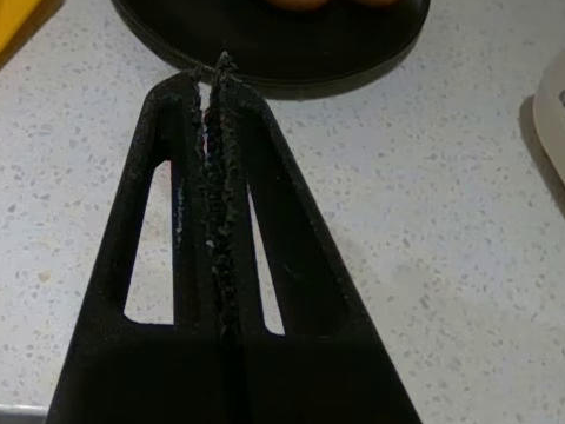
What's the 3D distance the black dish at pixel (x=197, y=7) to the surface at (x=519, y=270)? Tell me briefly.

Just about 8.7 in.

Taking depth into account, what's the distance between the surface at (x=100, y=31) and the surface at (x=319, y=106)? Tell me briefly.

roughly 5.2 in

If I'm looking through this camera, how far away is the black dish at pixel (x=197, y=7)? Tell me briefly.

Close to 17.1 in.

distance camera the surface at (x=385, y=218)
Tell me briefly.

16.1 in or so.

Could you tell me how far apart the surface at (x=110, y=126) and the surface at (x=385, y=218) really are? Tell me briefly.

Around 5.9 in.

